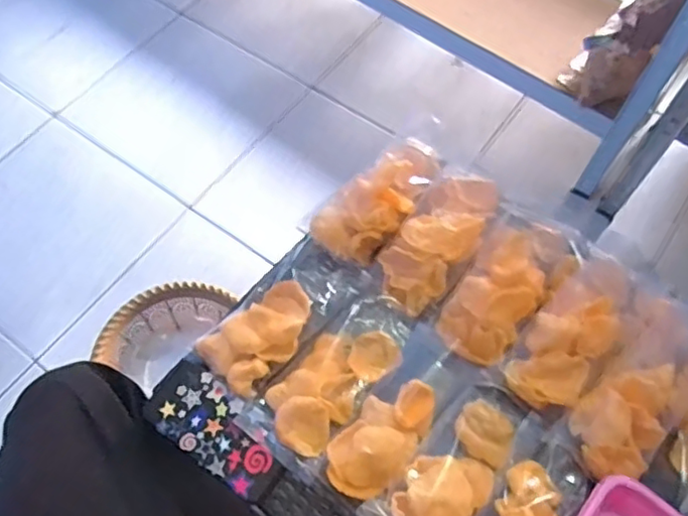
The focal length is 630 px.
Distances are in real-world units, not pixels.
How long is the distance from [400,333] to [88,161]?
0.936 metres

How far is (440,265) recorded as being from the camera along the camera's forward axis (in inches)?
26.89

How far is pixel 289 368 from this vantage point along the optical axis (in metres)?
0.659

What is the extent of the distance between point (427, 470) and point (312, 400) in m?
0.127

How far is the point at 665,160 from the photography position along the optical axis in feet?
4.270

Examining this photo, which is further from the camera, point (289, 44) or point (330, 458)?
point (289, 44)

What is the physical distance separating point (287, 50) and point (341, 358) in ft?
3.552

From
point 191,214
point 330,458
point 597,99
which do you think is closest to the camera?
point 330,458

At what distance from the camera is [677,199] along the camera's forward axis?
51.76 inches

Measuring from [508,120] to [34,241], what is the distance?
102.9cm

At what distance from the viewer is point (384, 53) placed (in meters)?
1.515

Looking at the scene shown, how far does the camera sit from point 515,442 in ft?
2.013

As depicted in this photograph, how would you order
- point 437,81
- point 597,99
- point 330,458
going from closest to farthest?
1. point 330,458
2. point 597,99
3. point 437,81

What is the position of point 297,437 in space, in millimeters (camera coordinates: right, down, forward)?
(-45, 172, 607)

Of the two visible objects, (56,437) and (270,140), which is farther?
(270,140)

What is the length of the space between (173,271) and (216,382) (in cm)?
68.6

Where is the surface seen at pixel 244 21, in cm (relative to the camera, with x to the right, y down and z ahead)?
(-25.3, -59.9, 160.5)

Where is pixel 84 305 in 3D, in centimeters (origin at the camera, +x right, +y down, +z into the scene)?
(-49.0, 9.0, 118.8)

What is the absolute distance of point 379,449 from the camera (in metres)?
0.586

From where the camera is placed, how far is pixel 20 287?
47.88 inches

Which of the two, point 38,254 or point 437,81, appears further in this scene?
point 437,81

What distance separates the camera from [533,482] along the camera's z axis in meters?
0.604

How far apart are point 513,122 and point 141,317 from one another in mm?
880
